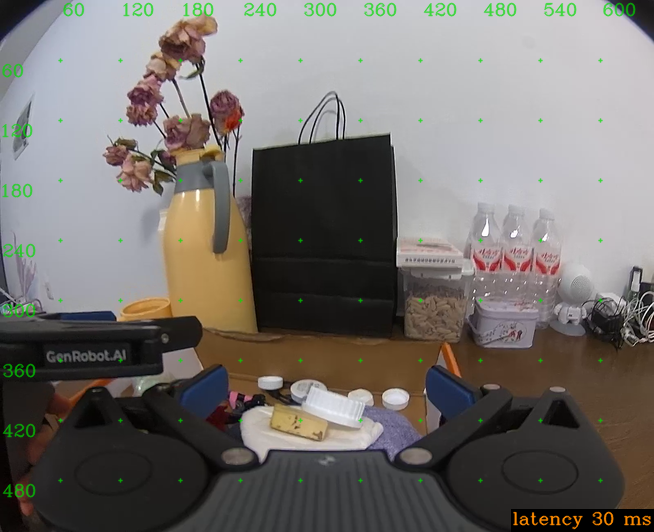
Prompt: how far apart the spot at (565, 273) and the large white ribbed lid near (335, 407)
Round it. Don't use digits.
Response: Fifty-three centimetres.

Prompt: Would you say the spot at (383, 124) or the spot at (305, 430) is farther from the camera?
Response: The spot at (383, 124).

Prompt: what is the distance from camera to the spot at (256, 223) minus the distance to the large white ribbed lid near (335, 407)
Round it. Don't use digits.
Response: Thirty-five centimetres.

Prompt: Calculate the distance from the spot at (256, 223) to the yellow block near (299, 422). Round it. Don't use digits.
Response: Forty-three centimetres.

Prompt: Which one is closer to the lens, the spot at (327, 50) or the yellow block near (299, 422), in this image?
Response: The yellow block near (299, 422).

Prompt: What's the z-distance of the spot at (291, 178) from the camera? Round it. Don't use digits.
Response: Forty-nine centimetres.

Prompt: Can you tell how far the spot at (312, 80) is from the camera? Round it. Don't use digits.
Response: Fifty-two centimetres.

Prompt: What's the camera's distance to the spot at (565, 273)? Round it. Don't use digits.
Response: Forty-four centimetres.

